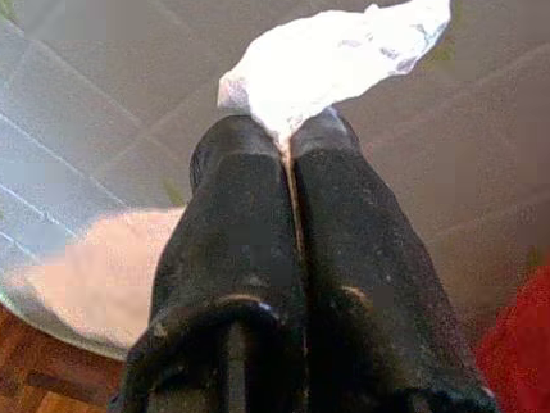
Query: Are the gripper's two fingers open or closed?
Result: closed
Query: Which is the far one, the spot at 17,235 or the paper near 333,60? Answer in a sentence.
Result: Of the spot at 17,235 and the paper near 333,60, the one with the larger depth is the spot at 17,235.
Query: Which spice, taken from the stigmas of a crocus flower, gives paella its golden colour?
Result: saffron
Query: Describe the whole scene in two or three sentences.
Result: Two dark gripper fingers reach over a grey surface marked with lines, with a thin white item at their tips. A blurry pale pinkish patch is on the left and something red is at the lower right. Brown wooden flooring shows in the bottom-left corner.
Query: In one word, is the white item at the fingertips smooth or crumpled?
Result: crumpled
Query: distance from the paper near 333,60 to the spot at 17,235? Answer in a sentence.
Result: distance from the paper near 333,60 to the spot at 17,235 is roughly 59.9 centimetres
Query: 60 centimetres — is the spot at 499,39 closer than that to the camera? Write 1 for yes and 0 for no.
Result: 1
